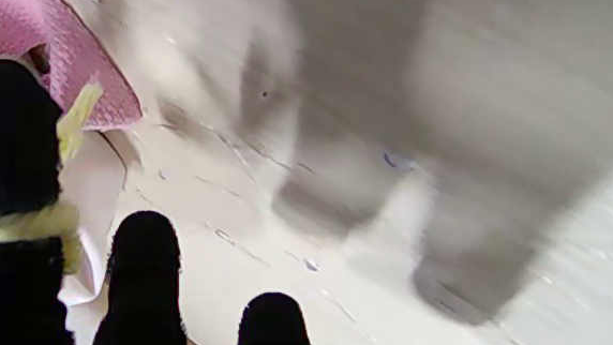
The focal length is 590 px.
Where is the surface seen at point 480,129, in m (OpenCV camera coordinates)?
(0.028, -0.008, 0.110)

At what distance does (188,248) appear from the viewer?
0.30m

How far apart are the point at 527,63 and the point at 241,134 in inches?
3.28

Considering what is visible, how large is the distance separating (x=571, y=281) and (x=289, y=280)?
12.1cm

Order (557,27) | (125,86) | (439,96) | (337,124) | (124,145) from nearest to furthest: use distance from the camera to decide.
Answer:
(557,27)
(439,96)
(337,124)
(125,86)
(124,145)

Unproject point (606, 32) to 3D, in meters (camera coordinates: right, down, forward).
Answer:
(0.036, -0.018, 0.083)

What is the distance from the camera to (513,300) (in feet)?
0.49

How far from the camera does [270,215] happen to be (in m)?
0.20

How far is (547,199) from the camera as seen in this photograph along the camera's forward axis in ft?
0.38

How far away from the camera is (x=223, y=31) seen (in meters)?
0.13

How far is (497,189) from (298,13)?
0.05m

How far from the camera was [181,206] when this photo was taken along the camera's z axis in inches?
9.80

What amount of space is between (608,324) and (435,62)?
2.74 inches

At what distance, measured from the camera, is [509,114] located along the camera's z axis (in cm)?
10.3

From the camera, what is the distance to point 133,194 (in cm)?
28.0

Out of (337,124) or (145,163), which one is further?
(145,163)

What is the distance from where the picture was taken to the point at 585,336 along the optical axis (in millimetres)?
145

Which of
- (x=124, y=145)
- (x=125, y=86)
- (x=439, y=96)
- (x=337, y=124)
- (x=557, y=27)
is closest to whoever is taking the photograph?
(x=557, y=27)

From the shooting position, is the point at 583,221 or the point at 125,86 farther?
the point at 125,86

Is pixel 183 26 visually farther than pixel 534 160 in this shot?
Yes

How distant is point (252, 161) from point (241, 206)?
3.7 cm

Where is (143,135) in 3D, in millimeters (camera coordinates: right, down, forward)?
(-59, -13, 207)

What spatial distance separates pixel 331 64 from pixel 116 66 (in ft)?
0.26
